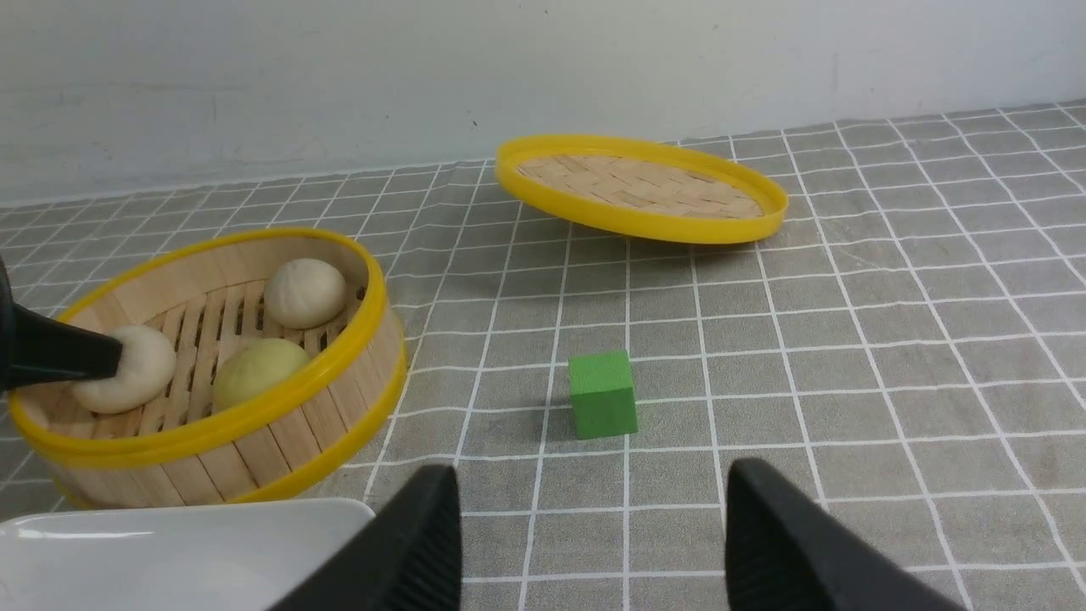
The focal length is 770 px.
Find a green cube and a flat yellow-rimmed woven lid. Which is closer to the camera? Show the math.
Green cube: at (602, 395), depth ≈ 41.4 cm
Flat yellow-rimmed woven lid: at (640, 186), depth ≈ 63.6 cm
Comparison: 41.4 < 63.6
Closer to the camera: green cube
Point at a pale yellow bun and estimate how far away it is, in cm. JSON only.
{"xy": [255, 373], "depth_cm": 42.2}
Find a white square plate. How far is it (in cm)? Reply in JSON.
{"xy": [170, 542], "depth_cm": 39.7}
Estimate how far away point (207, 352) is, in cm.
51.0
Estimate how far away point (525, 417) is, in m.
0.453
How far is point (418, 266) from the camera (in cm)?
61.6
